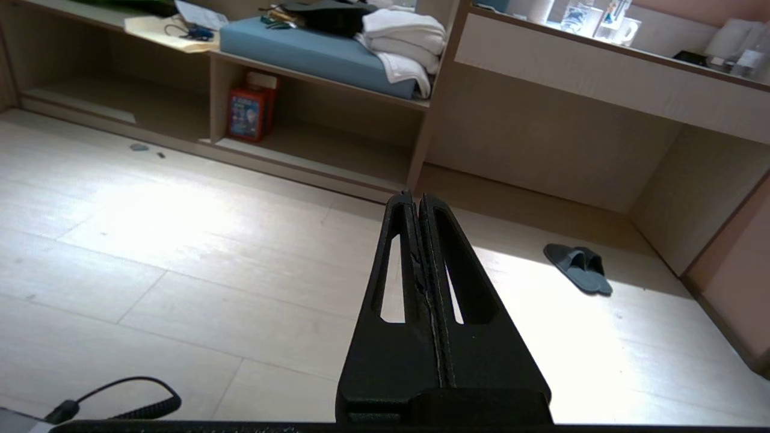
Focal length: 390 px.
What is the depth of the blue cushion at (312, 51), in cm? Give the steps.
Physical span ~ 57.9 cm
Endpoints: (222, 28), (384, 70)
Apparent span = sqrt((384 - 222)**2 + (70 - 28)**2) = 167 px
Distance = focal length * physical span / apparent span = 390 * 57.9 / 167 = 135.2 cm
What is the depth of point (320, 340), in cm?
95.8
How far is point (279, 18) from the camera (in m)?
1.539
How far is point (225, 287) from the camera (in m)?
1.028
